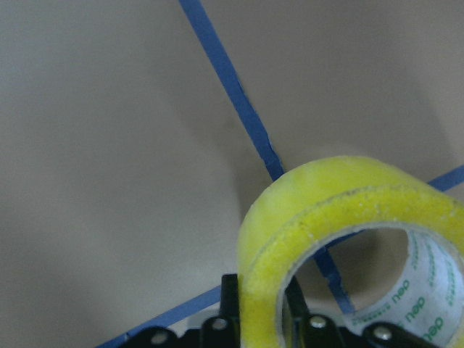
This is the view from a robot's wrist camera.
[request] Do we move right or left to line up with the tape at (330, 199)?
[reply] right
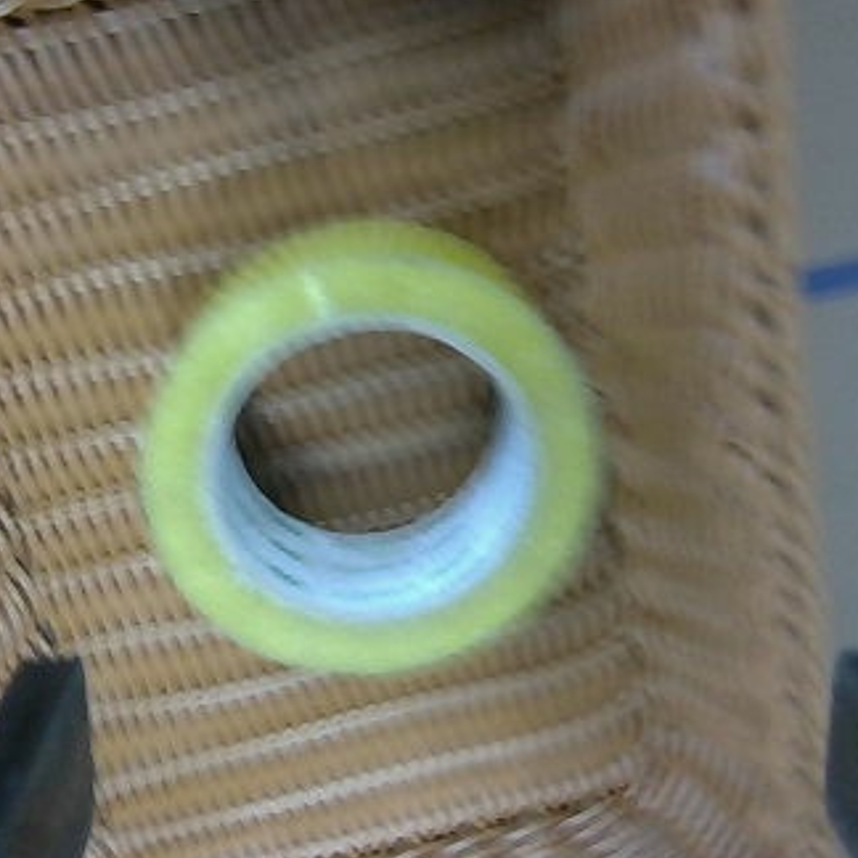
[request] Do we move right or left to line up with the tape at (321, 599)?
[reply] left
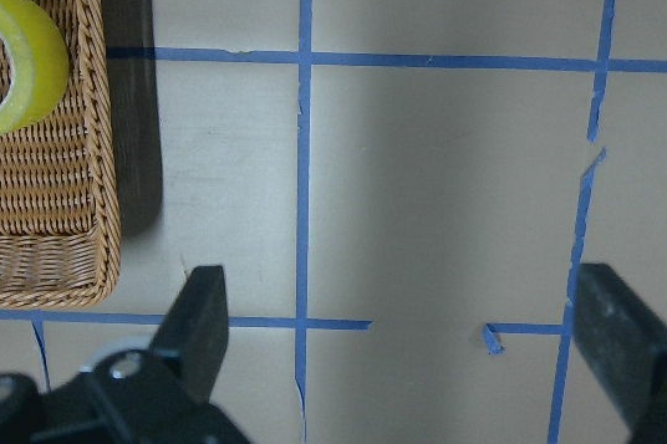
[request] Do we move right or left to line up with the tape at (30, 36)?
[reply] left
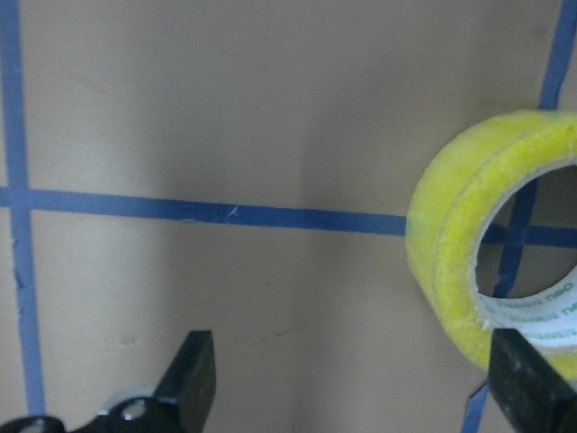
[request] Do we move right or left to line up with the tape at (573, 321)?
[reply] right
